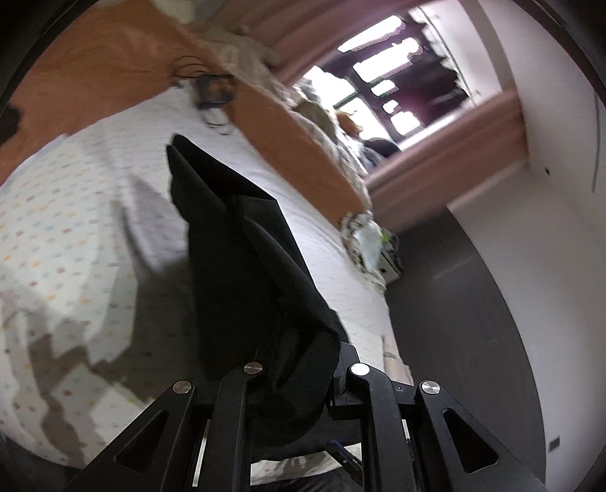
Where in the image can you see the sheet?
[64, 227]

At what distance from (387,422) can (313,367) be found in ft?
0.122

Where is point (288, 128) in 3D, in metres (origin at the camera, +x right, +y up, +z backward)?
(-0.056, 0.493, -0.752)

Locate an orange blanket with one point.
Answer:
[113, 56]

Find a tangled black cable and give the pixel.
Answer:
(212, 91)

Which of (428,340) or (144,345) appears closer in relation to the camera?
(144,345)

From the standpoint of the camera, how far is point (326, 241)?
32.23 inches

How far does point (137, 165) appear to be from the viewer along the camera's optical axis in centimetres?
31.3

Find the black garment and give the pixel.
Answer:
[242,257]

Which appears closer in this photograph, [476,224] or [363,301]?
[363,301]

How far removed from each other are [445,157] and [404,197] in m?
0.493

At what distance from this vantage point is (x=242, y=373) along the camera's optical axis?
0.076 metres

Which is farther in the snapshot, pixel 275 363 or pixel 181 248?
pixel 181 248

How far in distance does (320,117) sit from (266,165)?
537mm

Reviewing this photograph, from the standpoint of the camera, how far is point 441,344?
141.4cm

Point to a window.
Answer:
(390,83)

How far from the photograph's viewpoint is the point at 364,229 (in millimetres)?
1052

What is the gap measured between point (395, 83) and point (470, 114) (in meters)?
0.758

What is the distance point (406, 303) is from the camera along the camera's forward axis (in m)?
1.744

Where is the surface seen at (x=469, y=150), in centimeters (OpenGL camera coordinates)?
(131.6, 88.3, -133.6)

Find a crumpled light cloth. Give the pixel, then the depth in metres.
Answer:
(363, 234), 1.029 metres

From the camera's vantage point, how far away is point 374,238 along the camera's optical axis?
108.4 centimetres

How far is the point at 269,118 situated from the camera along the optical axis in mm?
704
